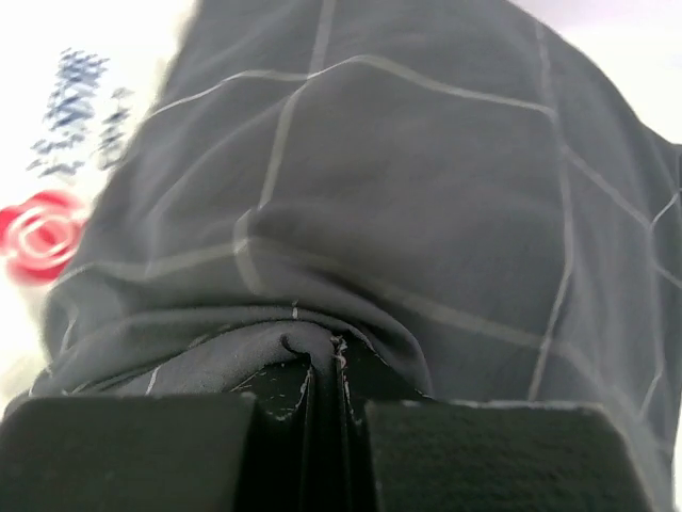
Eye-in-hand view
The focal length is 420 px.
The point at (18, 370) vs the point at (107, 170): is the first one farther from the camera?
no
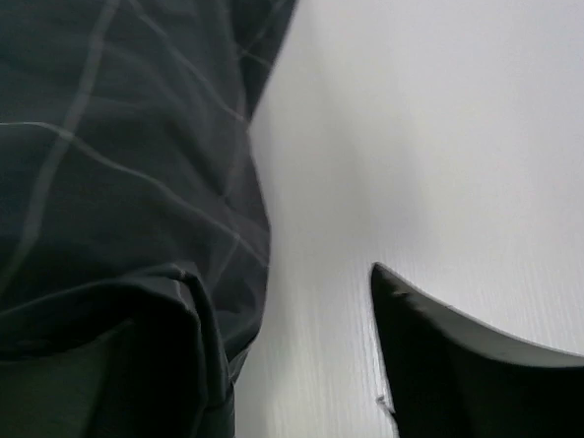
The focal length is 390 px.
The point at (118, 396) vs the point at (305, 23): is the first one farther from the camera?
no
